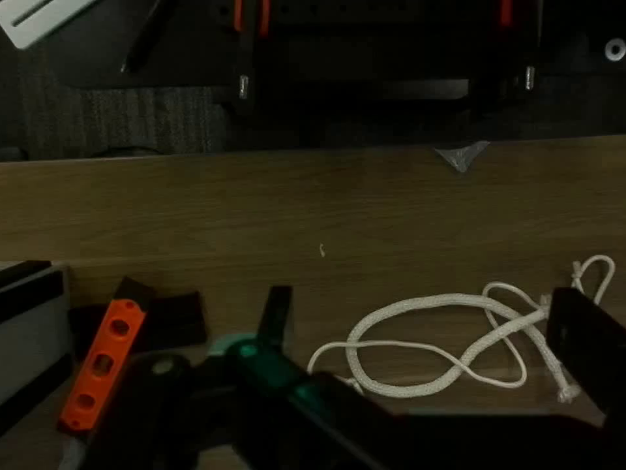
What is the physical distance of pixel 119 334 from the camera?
573 millimetres

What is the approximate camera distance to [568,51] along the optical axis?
468 mm

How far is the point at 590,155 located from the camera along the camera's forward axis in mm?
546

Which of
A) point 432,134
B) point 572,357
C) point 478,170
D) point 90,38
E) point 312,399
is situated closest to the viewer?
point 312,399

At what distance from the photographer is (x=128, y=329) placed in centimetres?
57.7

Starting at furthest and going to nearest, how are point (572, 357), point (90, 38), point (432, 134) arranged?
point (432, 134) > point (90, 38) > point (572, 357)

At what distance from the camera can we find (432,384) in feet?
1.952

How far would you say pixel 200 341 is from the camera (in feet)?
1.969

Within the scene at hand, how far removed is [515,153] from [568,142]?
62 millimetres

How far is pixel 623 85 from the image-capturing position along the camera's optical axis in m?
1.281

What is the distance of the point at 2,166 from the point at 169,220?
202mm

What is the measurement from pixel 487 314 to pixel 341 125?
833 mm

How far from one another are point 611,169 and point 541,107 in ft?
2.757

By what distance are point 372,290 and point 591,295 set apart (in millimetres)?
269

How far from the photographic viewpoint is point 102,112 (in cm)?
132.3

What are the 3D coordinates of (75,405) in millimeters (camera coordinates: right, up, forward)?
(-288, -208, 594)

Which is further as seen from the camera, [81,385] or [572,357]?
[81,385]

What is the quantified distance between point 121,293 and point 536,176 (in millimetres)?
499

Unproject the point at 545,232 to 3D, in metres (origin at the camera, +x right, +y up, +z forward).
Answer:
(0.279, 0.003, 0.563)

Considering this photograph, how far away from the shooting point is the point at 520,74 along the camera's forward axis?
419mm

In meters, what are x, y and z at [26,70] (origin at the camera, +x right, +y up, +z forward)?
(-0.764, 0.440, 1.314)

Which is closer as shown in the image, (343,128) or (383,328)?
(383,328)

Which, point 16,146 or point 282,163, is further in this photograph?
point 16,146
